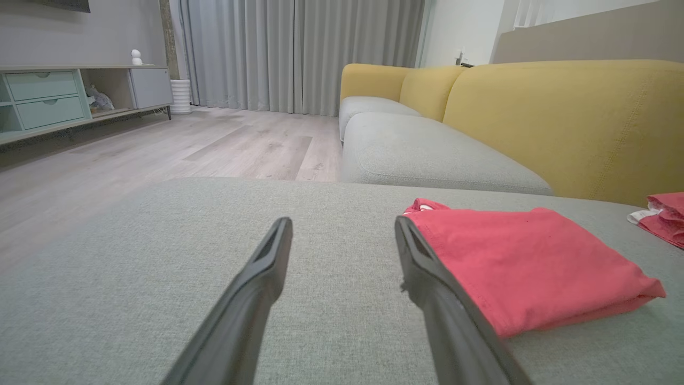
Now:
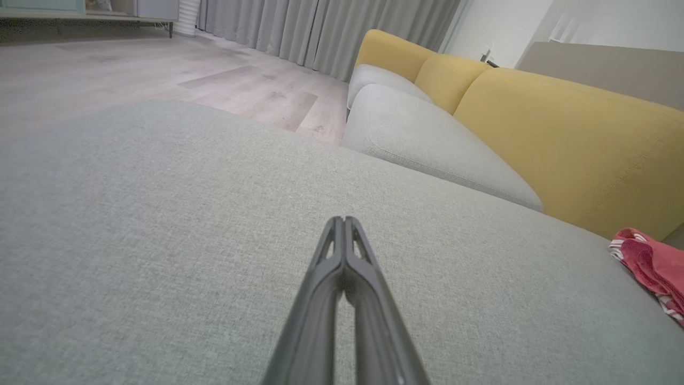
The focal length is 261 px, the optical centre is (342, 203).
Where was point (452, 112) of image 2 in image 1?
[441, 119]
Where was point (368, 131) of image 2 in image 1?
[359, 159]
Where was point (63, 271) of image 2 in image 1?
[91, 355]
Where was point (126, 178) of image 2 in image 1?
[138, 261]
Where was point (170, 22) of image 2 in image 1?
[167, 106]
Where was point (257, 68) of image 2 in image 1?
[252, 126]
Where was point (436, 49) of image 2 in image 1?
[412, 65]
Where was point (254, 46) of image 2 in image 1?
[246, 107]
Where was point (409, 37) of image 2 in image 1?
[384, 61]
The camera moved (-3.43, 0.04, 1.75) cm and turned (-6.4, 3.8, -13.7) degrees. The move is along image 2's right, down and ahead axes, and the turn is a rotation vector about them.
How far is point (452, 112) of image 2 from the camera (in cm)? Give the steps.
In image 1: (441, 119)
Lens distortion: small
Corrected for the turn = (441, 119) rotated by (6.4, -3.8, 13.7) degrees = (446, 113)
Shift in x = 446 - 452 = -6 px, too small to triangulate
Depth ≈ 163.4 cm
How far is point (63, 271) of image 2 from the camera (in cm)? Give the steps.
In image 1: (91, 355)
Lens distortion: too large to triangulate
Depth ≈ 14.4 cm
